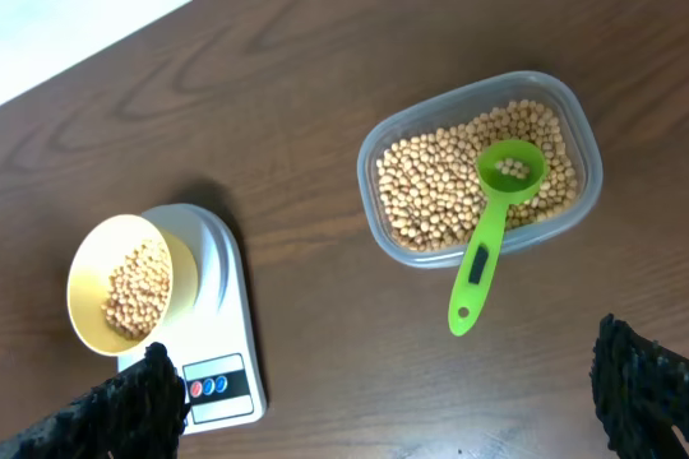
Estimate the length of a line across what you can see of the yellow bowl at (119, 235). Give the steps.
Actual span ~ 12.2 cm
Edges: (72, 325), (179, 240)
Span in the image = sqrt((179 - 72)**2 + (325 - 240)**2) = 137 px
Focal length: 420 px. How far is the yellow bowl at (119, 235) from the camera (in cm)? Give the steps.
Depth = focal length * actual span / span in the image = 420 * 12.2 / 137 = 37.4 cm
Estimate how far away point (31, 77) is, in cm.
55.5
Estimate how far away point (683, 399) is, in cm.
6.4
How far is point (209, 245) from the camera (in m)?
0.387
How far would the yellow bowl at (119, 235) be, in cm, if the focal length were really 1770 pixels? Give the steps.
Depth = focal length * actual span / span in the image = 1770 * 12.2 / 137 = 157.6 cm
